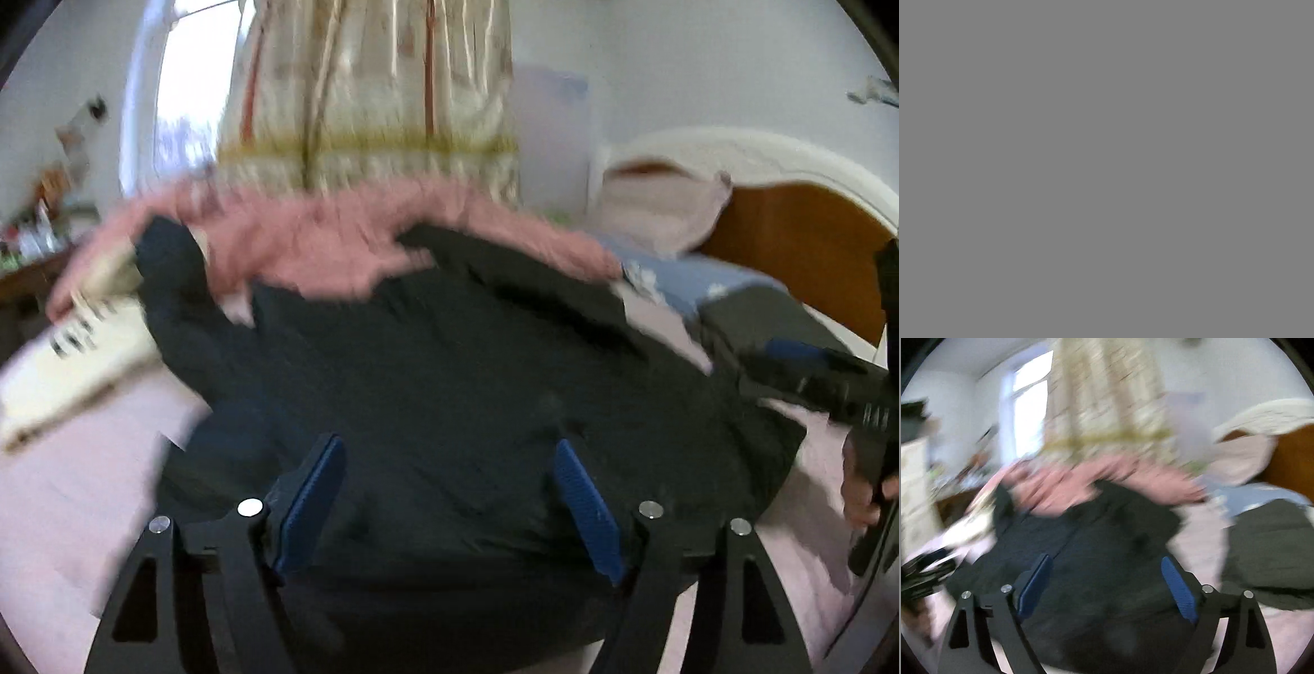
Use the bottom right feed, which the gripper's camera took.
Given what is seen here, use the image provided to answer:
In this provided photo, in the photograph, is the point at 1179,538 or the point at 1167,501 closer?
the point at 1179,538

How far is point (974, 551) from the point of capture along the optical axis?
396 millimetres

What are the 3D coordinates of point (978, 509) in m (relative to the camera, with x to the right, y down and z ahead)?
(-0.650, -0.018, 0.609)

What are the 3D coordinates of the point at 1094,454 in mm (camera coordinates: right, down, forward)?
(-107, -476, 1263)

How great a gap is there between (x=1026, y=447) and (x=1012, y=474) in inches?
44.36

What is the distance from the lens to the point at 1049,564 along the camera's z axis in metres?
0.11

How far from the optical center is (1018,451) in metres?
1.67

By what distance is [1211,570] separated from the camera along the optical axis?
0.831ft

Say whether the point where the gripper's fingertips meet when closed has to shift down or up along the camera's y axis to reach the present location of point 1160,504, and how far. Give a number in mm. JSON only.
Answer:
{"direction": "up", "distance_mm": 61}

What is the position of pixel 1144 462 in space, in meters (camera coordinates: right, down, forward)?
(0.209, -0.276, 0.843)

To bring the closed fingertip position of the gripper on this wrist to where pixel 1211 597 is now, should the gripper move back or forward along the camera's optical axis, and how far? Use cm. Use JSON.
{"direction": "back", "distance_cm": 7.1}

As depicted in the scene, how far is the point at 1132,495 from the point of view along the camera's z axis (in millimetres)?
545

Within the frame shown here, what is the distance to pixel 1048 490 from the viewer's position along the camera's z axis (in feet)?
2.67

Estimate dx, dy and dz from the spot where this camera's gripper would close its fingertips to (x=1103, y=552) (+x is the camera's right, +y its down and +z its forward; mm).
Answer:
(-9, 53, 216)

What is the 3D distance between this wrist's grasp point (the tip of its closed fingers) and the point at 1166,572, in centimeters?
4.9

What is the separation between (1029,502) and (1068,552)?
1.893 feet

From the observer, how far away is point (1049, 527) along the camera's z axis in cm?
49.8

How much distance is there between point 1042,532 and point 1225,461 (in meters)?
0.91

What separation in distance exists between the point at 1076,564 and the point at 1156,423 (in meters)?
1.21

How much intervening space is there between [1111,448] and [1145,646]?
4.062ft

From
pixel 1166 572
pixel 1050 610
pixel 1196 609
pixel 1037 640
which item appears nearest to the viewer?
pixel 1196 609

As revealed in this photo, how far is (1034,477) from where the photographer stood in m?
0.83

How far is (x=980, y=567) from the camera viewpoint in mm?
286

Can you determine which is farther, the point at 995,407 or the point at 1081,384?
the point at 995,407

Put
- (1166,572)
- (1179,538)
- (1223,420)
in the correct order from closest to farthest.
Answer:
(1166,572)
(1179,538)
(1223,420)

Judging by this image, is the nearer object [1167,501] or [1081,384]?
[1167,501]

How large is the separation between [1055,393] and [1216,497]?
1.45 meters
